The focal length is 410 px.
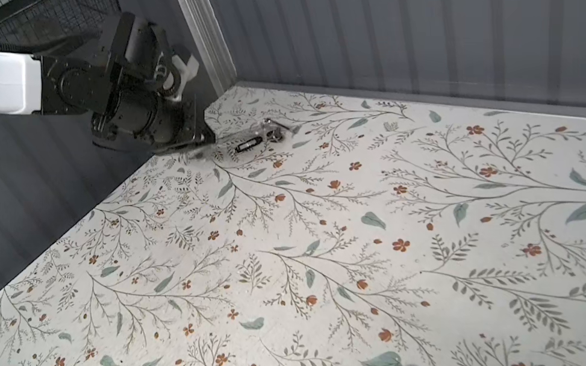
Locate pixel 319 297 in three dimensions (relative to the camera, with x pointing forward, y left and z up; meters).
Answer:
(0.453, -0.021, -0.112)

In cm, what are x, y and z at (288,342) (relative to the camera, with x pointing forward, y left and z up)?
(42.4, 1.0, -14.8)

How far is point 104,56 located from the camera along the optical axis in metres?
0.415

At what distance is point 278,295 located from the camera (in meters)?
0.466

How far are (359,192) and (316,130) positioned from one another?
0.164m

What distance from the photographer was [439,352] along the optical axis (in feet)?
1.276

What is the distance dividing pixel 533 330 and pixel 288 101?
502 mm

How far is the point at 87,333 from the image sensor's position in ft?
1.609

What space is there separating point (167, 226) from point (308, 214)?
218 millimetres

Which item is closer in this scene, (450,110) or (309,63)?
(450,110)

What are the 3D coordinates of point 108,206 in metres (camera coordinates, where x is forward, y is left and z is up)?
(0.692, 0.340, -0.041)

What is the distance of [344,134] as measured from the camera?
64.9 centimetres

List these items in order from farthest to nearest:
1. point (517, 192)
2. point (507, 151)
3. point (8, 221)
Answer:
point (8, 221), point (507, 151), point (517, 192)

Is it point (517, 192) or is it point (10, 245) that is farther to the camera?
point (10, 245)

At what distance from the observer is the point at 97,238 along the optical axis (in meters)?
0.634

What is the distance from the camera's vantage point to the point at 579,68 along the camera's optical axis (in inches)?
22.11

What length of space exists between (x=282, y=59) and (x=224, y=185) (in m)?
0.323

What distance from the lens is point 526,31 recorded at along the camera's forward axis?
564 millimetres

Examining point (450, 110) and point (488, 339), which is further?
point (450, 110)

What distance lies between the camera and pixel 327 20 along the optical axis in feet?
2.335

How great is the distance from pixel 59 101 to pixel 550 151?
530 mm

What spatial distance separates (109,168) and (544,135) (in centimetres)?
69.9

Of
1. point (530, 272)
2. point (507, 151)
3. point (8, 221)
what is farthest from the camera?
point (8, 221)
